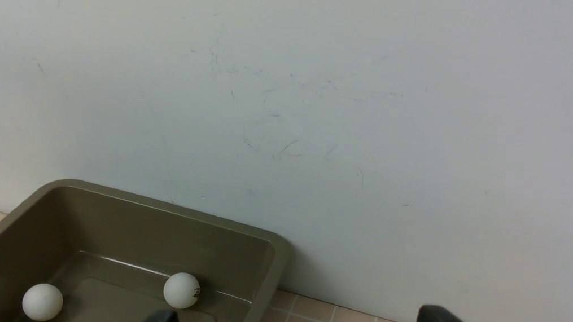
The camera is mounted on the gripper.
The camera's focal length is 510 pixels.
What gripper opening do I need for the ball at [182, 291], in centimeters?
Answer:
4.0 centimeters
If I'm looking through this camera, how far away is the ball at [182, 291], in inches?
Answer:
22.1 inches
